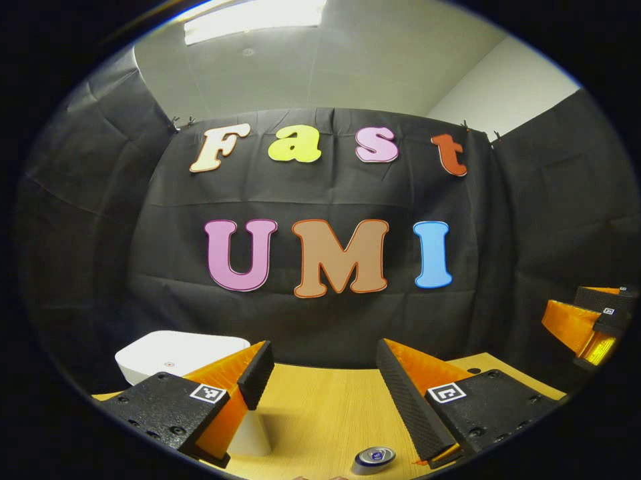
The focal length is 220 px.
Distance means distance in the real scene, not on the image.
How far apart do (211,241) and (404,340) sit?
86.6cm

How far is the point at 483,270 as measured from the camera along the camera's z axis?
638 millimetres

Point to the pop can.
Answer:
[374, 457]

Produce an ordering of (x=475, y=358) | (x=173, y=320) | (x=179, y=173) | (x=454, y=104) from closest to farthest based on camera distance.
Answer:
(x=475, y=358)
(x=173, y=320)
(x=179, y=173)
(x=454, y=104)

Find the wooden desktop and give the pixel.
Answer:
(314, 407)

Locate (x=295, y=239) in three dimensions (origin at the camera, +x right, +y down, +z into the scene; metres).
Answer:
(-0.091, -0.004, 0.766)

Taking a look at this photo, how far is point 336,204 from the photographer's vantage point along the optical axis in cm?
78.2

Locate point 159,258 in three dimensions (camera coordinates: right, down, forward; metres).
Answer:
(-0.713, 0.090, 0.739)

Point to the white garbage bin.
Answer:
(177,353)

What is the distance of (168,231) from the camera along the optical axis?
30.43 inches

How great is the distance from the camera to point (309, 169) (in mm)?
817

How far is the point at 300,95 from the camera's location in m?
1.638

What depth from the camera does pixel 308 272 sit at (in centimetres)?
74.5

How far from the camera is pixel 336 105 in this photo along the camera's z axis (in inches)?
69.11

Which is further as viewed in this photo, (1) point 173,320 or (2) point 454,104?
(2) point 454,104

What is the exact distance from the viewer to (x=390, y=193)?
75.8cm

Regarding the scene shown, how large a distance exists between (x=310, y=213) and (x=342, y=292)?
0.350 meters

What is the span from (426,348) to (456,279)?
322 millimetres

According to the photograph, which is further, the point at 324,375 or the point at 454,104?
the point at 454,104

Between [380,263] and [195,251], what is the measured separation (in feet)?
2.423
